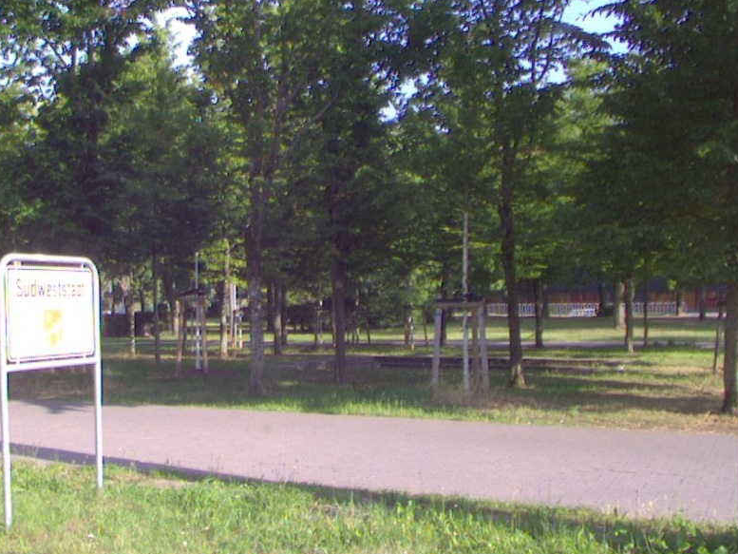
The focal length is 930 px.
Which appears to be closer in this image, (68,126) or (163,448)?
(163,448)

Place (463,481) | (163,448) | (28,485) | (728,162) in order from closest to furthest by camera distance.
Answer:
(28,485) → (463,481) → (163,448) → (728,162)

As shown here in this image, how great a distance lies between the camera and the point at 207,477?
23.5 ft

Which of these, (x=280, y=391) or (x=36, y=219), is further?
(x=280, y=391)

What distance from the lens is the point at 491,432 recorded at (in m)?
9.50

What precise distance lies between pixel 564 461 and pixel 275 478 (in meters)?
2.50

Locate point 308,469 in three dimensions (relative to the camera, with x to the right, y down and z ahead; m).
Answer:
(-0.51, 1.53, 7.67)

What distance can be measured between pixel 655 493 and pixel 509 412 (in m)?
4.18

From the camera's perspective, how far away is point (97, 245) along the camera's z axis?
45.7ft

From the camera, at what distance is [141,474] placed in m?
7.43

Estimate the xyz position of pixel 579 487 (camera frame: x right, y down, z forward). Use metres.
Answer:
(1.51, 1.50, 7.16)

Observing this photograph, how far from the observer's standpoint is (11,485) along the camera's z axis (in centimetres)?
681

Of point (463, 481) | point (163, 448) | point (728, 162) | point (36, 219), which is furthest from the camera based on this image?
point (36, 219)

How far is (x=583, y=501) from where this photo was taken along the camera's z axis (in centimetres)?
669

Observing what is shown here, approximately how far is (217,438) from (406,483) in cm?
269

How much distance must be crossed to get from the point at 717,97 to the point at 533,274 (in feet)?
51.7

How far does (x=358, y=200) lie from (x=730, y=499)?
9.74 m

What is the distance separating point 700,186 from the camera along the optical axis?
1038cm

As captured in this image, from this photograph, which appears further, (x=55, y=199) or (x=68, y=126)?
(x=68, y=126)

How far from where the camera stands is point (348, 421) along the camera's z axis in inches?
405

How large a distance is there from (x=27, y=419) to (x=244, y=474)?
4.26m

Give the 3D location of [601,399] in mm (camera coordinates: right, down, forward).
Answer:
(3018, 1587, 13099)

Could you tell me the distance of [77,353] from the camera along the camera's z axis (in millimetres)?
6462
